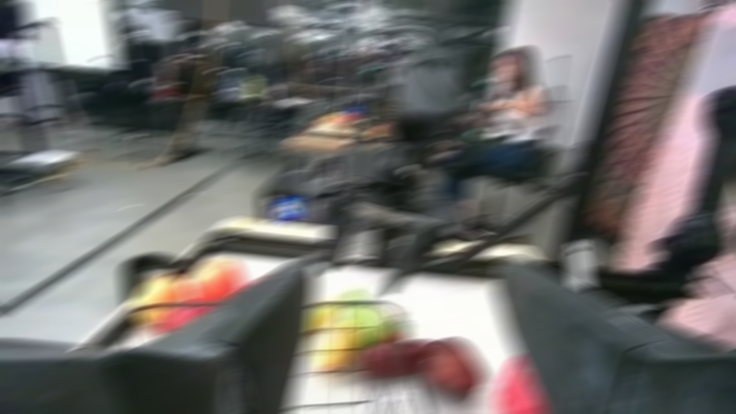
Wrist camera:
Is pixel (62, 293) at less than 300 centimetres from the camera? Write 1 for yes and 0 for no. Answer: 1
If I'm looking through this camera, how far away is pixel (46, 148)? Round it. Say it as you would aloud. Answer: Three hundred fifty-nine centimetres
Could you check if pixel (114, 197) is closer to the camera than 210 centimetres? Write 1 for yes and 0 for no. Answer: 0
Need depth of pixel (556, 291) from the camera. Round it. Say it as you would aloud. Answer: Eight centimetres
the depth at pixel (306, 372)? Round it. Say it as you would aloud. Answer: Forty-eight centimetres
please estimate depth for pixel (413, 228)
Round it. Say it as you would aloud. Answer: Thirty-seven centimetres
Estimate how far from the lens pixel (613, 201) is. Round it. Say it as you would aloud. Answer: Two hundred eighty-three centimetres
